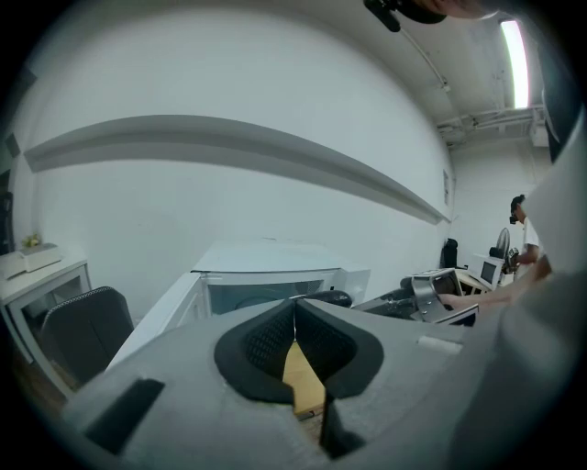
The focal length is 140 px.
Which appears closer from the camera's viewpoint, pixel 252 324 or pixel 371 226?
pixel 252 324

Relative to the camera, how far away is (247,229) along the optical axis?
2.195 feet

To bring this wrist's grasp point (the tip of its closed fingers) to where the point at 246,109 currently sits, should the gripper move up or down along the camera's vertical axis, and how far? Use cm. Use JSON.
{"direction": "up", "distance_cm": 56.0}

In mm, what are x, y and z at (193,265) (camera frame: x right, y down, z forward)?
(-502, 163, 585)

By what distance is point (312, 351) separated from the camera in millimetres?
81

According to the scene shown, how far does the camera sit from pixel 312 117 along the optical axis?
555mm

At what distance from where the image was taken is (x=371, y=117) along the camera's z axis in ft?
2.333

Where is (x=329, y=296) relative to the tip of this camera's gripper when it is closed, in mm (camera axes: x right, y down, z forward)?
(57, 65, 131)

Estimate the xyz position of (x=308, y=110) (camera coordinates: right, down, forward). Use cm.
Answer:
(6.7, -59.4, 54.3)

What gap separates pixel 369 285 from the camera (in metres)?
1.095

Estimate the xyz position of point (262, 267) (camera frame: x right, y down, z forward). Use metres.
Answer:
(-0.072, 0.078, 0.302)

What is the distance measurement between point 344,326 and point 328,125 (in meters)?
0.812

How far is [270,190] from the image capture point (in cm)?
68.5

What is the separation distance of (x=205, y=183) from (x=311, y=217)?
0.579 metres

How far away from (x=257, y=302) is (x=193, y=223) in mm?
461

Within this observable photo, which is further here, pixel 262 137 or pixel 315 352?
pixel 262 137

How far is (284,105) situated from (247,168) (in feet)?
1.147

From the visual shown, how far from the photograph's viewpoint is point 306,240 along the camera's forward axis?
80.3cm

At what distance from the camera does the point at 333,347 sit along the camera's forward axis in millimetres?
64

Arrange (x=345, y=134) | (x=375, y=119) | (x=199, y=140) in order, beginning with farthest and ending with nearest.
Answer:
(x=375, y=119) → (x=345, y=134) → (x=199, y=140)

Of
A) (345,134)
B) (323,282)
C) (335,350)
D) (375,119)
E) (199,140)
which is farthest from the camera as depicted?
(375,119)

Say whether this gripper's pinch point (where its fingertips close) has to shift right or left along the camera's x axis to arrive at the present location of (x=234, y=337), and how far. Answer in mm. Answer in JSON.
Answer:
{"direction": "left", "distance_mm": 37}

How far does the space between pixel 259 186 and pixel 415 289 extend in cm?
69.3

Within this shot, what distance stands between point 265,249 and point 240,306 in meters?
0.227

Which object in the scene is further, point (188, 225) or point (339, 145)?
point (339, 145)

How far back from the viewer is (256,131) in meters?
0.522

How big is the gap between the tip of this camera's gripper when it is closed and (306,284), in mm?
356
